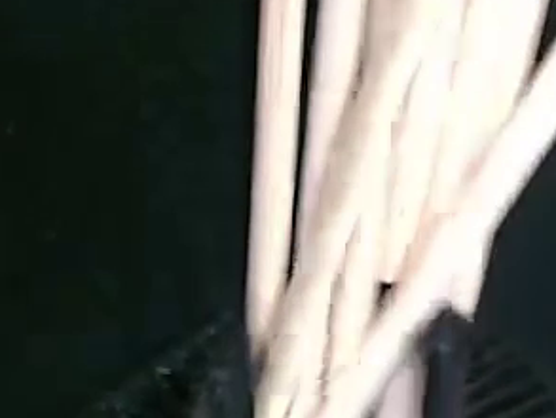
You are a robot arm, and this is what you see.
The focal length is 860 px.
depth reading for point (194,240) = 12.8 cm.
estimated depth of point (306,196) = 12.7 cm.
estimated 3D distance, point (325,126) to point (194,240) = 2.6 cm.
point (183,18) depth from viewpoint = 11.9 cm.
